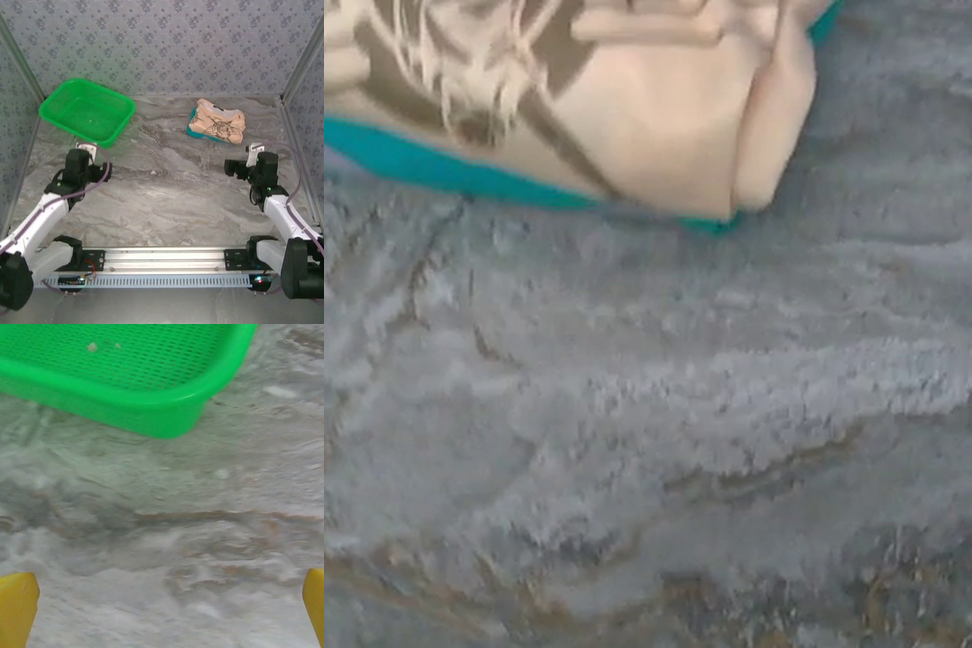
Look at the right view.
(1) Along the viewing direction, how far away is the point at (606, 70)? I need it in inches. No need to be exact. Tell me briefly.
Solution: The camera is 8 inches from the point at (606, 70).
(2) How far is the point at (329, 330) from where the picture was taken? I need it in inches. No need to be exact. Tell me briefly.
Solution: About 9 inches from the camera.
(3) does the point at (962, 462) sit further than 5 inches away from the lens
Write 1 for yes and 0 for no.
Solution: 1
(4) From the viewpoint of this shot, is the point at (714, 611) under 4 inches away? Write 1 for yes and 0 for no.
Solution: 0
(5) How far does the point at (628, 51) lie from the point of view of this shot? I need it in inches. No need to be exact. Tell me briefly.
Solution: About 8 inches.
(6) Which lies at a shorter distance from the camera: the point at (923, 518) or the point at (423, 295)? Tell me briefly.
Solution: The point at (923, 518) is closer to the camera.
